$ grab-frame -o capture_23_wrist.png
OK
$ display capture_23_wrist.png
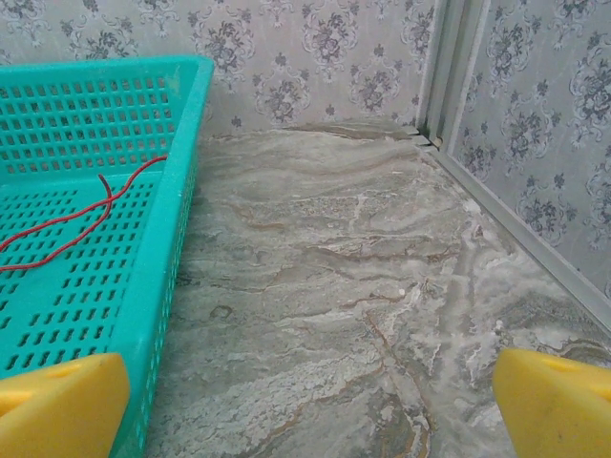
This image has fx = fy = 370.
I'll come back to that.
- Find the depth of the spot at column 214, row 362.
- I'd say 21.9 centimetres.
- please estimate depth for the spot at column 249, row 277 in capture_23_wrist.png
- Roughly 27.0 centimetres from the viewpoint.
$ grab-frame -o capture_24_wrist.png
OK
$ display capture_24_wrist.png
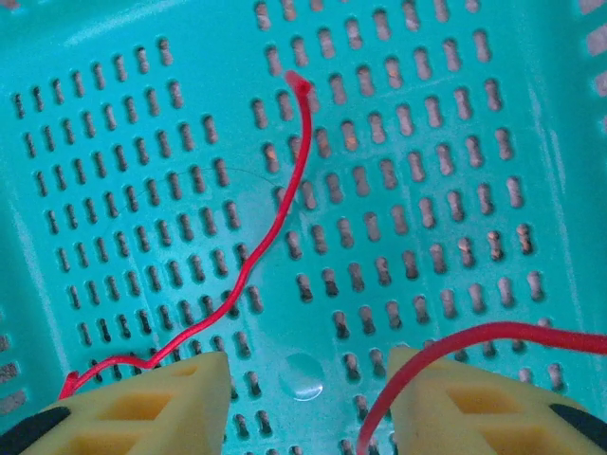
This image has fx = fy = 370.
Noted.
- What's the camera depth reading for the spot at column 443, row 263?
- Estimated at 12.1 centimetres.
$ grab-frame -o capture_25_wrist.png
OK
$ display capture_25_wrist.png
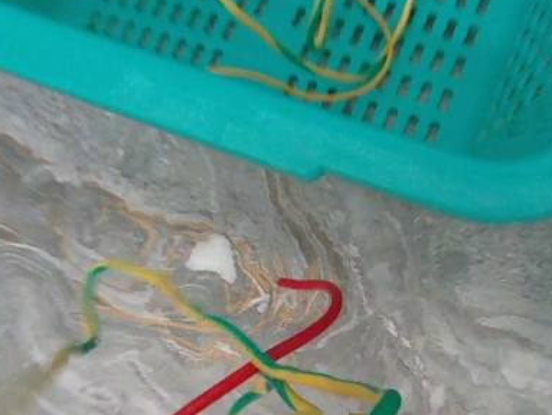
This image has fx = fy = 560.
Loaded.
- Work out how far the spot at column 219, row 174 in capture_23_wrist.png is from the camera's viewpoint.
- Roughly 37.8 centimetres from the viewpoint.
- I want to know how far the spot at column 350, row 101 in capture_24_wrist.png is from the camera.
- 11.8 centimetres, roughly.
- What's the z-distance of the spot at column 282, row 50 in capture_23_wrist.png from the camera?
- Estimated at 40.4 centimetres.
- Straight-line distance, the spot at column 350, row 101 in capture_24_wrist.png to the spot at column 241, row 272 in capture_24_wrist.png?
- Somewhere around 6.8 centimetres.
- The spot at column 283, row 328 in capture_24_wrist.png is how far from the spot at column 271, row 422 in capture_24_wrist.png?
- That's roughly 3.6 centimetres.
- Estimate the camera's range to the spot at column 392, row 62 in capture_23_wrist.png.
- The depth is 44.3 centimetres.
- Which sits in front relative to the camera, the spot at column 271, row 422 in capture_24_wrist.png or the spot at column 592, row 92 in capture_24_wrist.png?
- I'd say the spot at column 592, row 92 in capture_24_wrist.png.
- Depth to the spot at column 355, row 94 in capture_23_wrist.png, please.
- The spot at column 355, row 94 in capture_23_wrist.png sits about 45.6 centimetres away.
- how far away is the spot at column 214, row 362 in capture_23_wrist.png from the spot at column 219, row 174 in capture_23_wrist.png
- It comes to 21.1 centimetres.
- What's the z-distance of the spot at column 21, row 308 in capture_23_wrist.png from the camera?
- About 24.3 centimetres from the camera.
